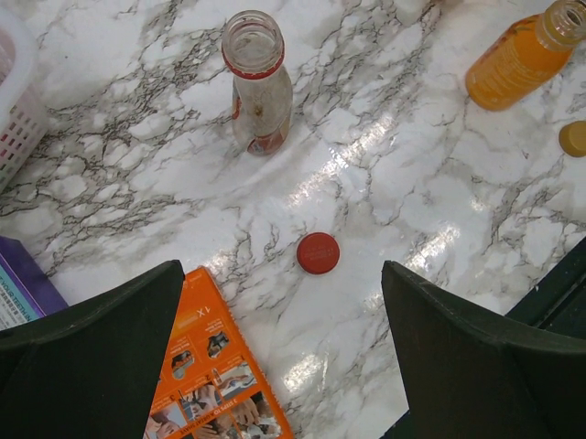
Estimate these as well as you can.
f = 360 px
30 cm — is the spot at (548, 215) closer than that to the camera? Write 1 for yes and 0 for no.
0
Quick one: depth of the spot at (422, 283), in cm?
approx. 11.4 cm
What's the depth to the spot at (353, 393), in cm?
approx. 33.1 cm
